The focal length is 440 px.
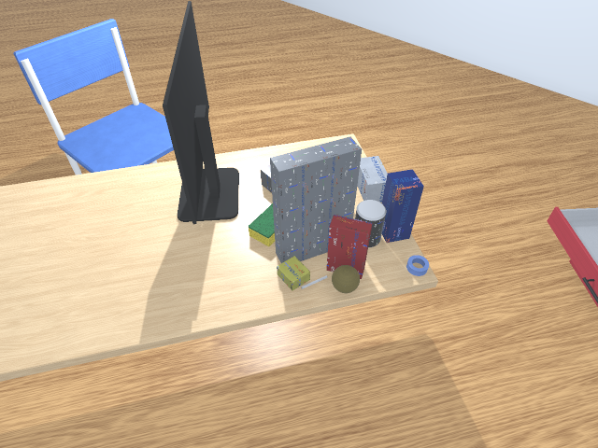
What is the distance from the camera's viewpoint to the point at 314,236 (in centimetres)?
106.5

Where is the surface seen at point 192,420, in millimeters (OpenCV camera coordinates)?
(-375, 689, 1529)

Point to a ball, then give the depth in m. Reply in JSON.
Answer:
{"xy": [346, 279], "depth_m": 1.001}

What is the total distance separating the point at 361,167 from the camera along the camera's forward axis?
4.111 ft

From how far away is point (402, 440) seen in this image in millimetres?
1484

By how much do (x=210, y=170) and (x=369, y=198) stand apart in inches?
17.71

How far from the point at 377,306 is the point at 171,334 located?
3.532ft

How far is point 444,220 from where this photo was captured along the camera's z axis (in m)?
2.196

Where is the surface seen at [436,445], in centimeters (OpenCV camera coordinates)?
(46.4, 74.8, 147.1)

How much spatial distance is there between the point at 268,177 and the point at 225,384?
83.3cm

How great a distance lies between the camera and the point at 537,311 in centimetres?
183.2

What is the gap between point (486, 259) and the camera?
6.634ft

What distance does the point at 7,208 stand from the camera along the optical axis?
4.094 feet

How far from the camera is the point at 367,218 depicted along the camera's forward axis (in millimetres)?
1067

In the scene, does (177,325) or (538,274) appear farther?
(538,274)

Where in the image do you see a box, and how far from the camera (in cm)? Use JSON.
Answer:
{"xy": [348, 243], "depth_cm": 99.6}

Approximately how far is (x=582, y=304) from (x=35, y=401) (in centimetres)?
219.1

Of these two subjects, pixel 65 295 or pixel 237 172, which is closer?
pixel 65 295

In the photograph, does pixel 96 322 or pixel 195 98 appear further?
pixel 195 98
